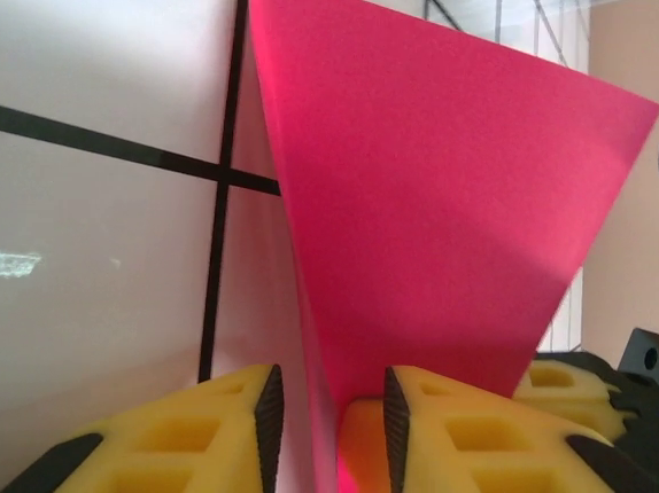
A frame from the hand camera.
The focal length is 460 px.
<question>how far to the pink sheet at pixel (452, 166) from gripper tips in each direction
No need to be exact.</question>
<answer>3 cm to the right; 4 cm up; 3 cm forward.</answer>
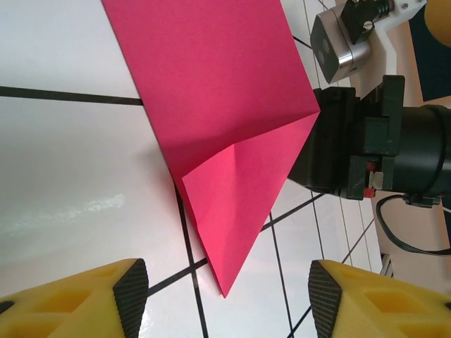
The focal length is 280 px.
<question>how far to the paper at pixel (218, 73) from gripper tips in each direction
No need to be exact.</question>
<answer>1 cm to the left; 5 cm up; 10 cm forward.</answer>
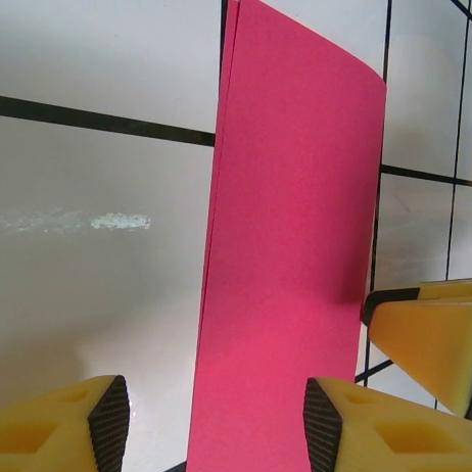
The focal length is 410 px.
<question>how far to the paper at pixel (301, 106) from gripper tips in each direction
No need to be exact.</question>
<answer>3 cm to the right; 5 cm up; 8 cm forward.</answer>
